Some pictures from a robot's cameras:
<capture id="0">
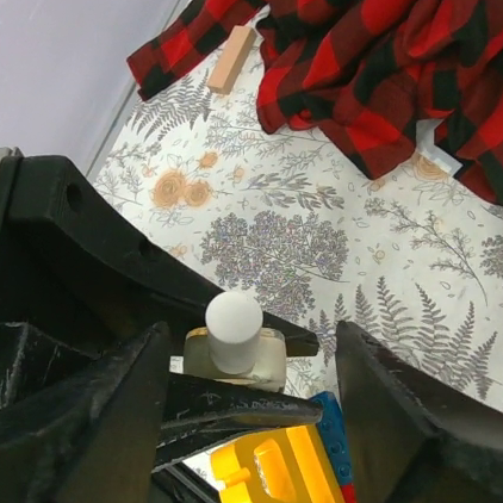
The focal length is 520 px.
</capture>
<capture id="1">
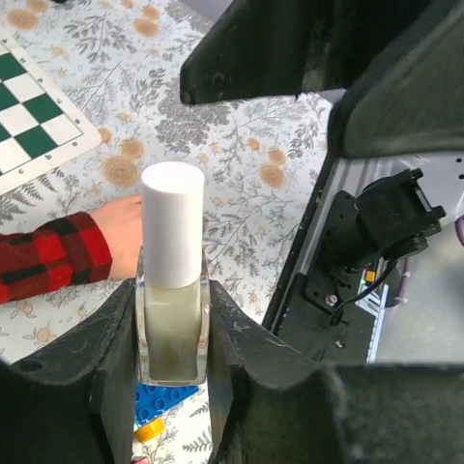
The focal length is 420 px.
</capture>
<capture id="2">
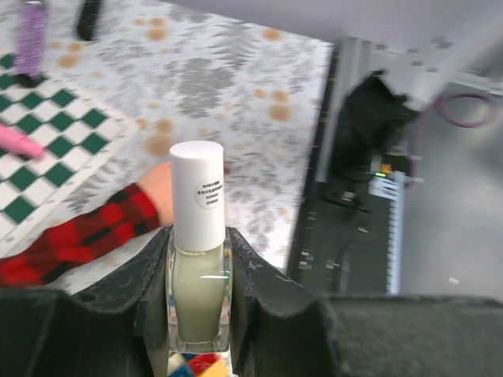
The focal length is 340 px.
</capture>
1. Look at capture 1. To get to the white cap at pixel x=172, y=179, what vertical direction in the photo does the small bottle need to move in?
up
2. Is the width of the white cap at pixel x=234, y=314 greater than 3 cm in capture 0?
no
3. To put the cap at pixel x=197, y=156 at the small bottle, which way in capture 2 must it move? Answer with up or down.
down
